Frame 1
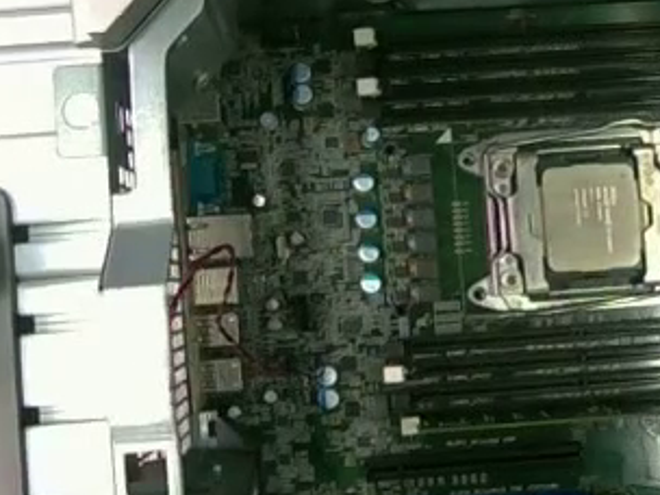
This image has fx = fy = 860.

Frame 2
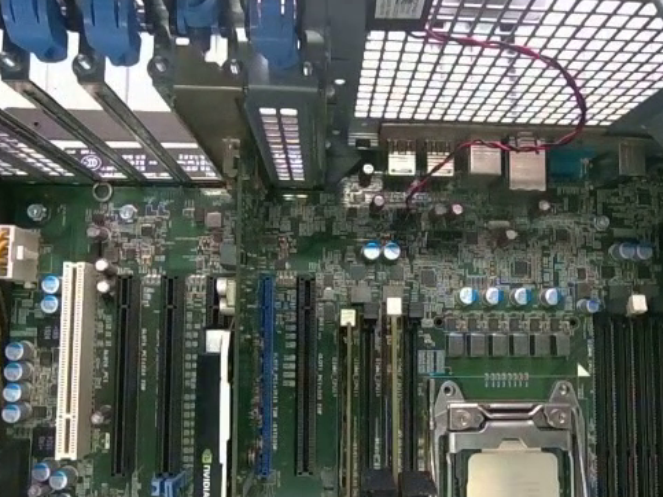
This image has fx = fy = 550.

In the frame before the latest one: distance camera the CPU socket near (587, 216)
35.0 cm

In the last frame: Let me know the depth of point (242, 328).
19.1 cm

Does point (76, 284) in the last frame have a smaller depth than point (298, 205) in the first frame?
yes

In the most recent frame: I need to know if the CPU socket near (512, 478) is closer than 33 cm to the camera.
yes

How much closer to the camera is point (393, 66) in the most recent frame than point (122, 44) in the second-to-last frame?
3.8 cm

